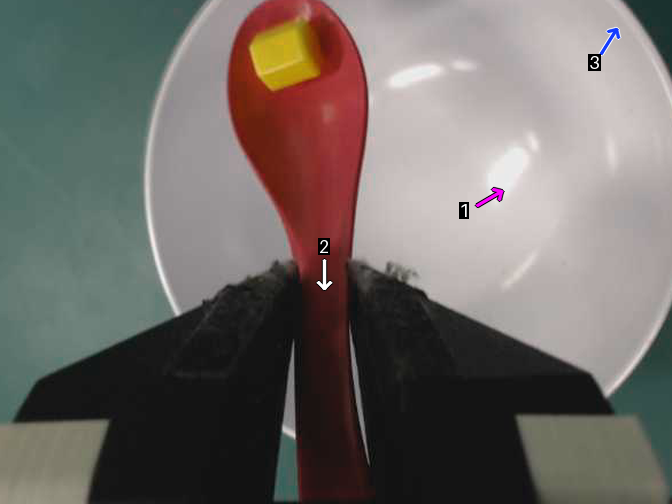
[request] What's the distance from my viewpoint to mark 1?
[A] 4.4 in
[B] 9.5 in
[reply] B
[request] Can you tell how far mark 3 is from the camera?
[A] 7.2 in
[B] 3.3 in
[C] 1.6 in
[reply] A
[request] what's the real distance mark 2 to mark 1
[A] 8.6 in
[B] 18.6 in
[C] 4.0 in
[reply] C
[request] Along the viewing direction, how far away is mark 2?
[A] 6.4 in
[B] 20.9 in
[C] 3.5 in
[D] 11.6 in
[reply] A
